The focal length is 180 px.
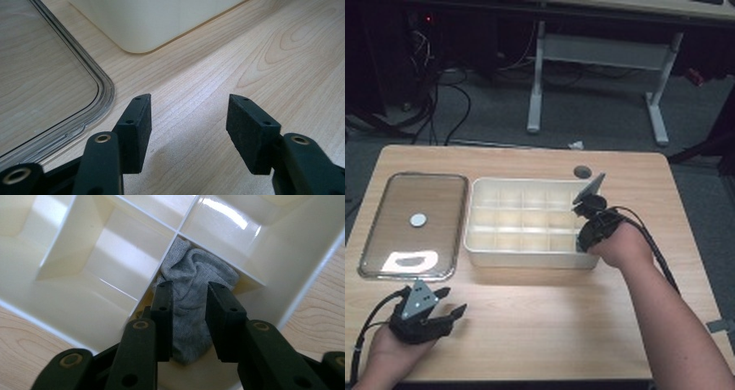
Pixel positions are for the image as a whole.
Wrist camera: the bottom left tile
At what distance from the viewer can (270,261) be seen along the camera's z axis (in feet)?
0.367

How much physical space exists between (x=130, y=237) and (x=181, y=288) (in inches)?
2.78

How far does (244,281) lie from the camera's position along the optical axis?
10.0 centimetres

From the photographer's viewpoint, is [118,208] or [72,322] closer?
[72,322]

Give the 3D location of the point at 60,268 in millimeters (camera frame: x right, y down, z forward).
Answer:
(-75, -16, 124)

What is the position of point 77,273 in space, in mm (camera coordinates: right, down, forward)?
(-76, -15, 148)

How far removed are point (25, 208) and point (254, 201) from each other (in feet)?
0.580

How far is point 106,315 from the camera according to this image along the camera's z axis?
119mm

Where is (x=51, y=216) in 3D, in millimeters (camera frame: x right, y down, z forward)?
(-97, -61, 147)

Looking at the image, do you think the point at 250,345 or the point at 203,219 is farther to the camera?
the point at 203,219

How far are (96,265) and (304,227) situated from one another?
0.471ft

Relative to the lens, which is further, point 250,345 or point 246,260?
point 246,260

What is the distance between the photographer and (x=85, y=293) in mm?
130

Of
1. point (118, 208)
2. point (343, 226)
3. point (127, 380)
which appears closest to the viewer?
point (127, 380)

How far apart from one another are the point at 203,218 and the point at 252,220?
38 mm

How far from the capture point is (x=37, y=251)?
0.147 meters

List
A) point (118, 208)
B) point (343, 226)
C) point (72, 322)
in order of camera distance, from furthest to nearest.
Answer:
point (118, 208) → point (72, 322) → point (343, 226)

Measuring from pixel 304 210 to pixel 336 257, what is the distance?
72 millimetres

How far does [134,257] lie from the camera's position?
15.0cm

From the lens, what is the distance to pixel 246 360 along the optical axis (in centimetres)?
6.5

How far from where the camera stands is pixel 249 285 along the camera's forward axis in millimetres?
99

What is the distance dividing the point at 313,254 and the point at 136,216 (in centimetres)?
11.0

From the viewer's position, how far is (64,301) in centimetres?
10.4
